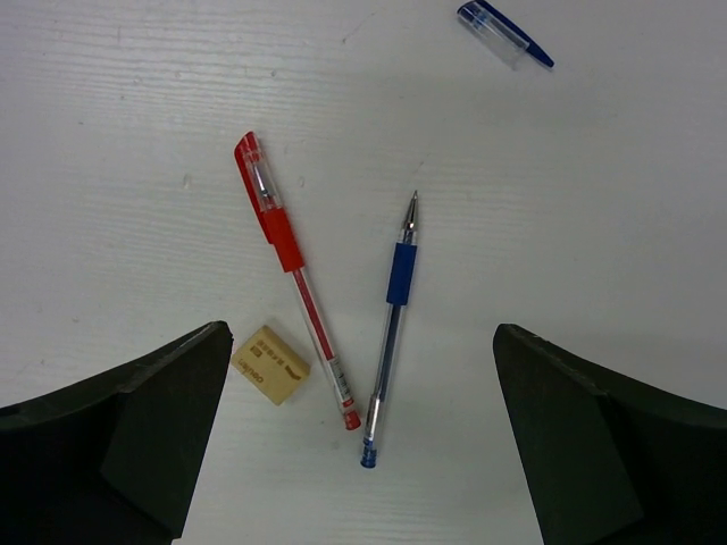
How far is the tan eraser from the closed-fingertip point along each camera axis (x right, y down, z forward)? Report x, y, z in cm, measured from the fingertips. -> (-4.3, 2.1, 5.7)
